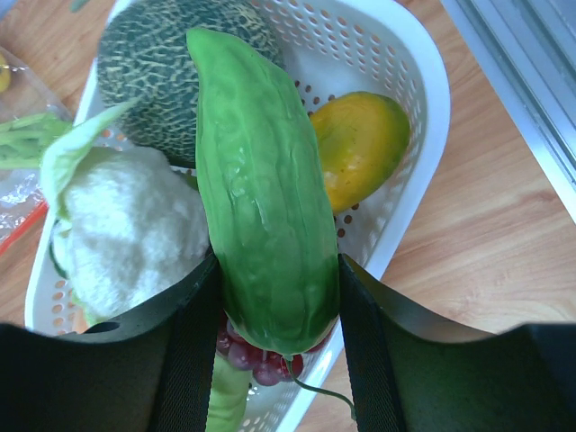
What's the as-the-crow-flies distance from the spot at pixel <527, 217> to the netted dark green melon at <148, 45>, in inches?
10.0
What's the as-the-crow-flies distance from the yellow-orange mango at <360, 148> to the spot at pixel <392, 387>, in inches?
5.8
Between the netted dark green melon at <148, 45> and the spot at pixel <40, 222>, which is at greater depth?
spot at pixel <40, 222>
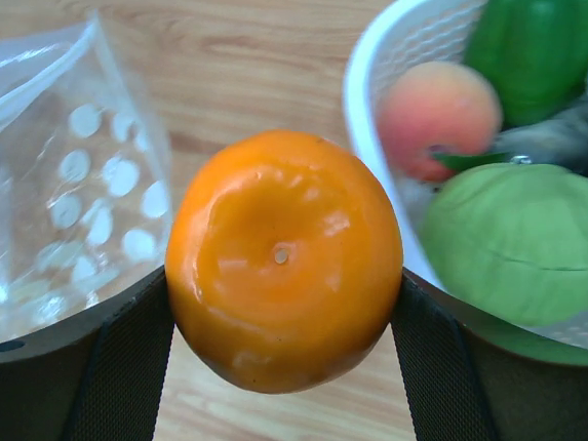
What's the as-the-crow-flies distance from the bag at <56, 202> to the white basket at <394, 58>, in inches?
11.7
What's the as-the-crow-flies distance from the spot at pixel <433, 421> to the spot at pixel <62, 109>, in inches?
15.3
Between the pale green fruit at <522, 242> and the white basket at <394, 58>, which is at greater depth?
white basket
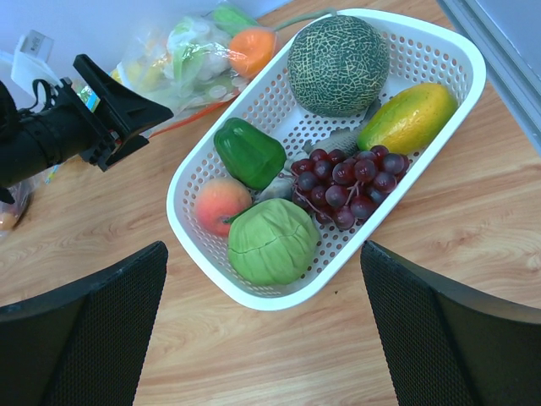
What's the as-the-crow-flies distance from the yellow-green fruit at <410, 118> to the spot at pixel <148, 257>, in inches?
12.2
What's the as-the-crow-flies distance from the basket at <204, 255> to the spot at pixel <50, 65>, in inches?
23.1
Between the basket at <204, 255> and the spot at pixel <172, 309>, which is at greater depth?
spot at pixel <172, 309>
